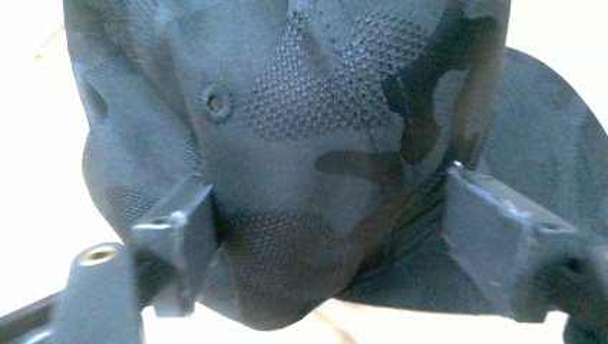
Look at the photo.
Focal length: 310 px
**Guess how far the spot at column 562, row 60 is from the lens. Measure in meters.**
0.198 m from the camera.

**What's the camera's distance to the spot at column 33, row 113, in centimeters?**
20.4 cm.

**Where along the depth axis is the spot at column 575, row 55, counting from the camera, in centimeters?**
It's 20.1 cm away.

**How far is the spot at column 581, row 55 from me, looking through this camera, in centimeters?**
It's roughly 20.0 cm from the lens.

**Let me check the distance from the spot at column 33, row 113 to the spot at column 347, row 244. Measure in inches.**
Approximately 9.1 in.

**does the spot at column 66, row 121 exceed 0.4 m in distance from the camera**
no

